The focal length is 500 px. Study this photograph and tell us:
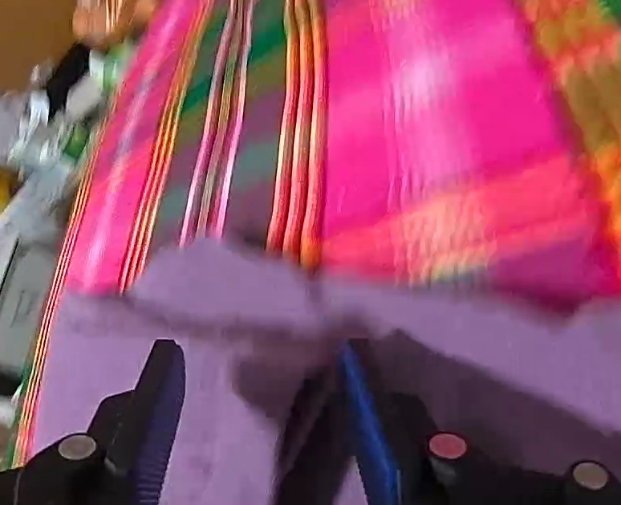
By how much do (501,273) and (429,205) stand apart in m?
0.038

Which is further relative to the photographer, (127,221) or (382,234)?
(127,221)

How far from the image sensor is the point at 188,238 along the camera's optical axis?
265mm

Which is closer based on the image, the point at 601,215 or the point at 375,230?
the point at 601,215

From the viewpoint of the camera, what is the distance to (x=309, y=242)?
19.7cm

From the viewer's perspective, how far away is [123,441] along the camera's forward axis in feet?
0.255

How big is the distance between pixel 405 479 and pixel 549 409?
45mm

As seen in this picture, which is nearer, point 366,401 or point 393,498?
point 393,498

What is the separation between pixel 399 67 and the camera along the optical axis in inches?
7.88

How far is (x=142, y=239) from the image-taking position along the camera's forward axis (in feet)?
1.003

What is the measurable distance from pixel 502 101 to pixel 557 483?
127 millimetres

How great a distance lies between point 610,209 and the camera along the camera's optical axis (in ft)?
0.386

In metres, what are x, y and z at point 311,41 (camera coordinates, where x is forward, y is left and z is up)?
(0.259, -0.002, 0.118)

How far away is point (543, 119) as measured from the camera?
143 millimetres

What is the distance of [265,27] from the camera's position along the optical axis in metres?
0.307

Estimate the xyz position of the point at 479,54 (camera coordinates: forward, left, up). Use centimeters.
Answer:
(17.1, -6.7, 7.5)

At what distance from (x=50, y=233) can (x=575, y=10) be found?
1.696m
